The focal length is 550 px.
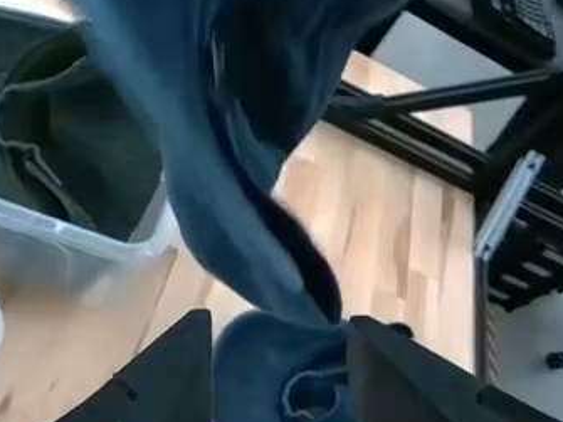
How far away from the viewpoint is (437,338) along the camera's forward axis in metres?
0.624

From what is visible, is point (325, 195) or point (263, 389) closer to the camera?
point (263, 389)

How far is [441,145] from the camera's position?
2.626ft

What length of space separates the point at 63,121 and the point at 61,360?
7.88 inches

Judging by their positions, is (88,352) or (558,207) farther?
(558,207)

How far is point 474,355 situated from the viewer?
63.3cm

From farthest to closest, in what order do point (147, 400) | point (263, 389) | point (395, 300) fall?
1. point (395, 300)
2. point (263, 389)
3. point (147, 400)

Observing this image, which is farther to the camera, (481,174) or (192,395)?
(481,174)

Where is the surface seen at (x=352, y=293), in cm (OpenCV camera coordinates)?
(7.7, 9.2, 60.8)

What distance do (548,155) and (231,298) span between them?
450 mm

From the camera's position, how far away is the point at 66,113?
1.445 ft

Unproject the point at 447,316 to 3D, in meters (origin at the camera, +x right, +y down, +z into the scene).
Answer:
(0.193, 0.125, 0.648)

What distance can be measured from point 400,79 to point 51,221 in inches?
25.90

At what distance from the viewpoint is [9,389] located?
410mm

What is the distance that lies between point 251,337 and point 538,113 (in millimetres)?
460

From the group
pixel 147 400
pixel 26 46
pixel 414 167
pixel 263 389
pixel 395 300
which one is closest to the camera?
pixel 147 400

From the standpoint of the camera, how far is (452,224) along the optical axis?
2.437ft

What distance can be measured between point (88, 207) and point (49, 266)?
0.069 m

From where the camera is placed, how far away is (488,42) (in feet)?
3.174

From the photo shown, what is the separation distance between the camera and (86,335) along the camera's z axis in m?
0.459

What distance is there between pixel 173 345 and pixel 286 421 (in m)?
0.422

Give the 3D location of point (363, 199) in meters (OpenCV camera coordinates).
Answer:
(0.101, -0.014, 0.697)

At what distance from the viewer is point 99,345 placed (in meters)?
0.459
